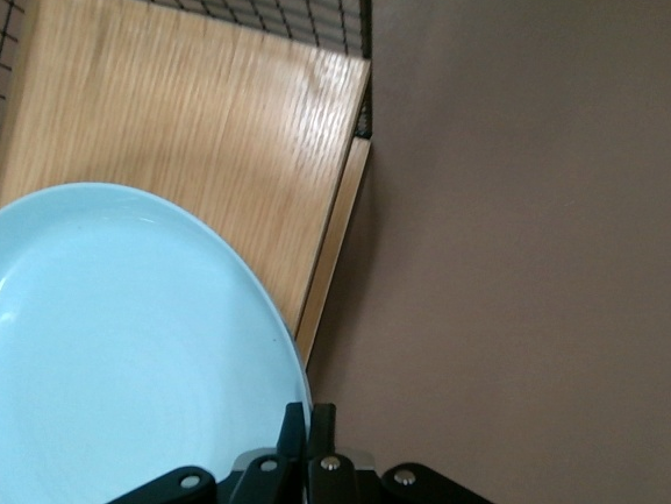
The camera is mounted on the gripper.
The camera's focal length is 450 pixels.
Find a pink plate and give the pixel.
not in this picture

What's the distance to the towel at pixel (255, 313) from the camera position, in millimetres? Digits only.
no towel visible

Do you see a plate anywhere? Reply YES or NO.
YES

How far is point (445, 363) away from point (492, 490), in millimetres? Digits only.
111

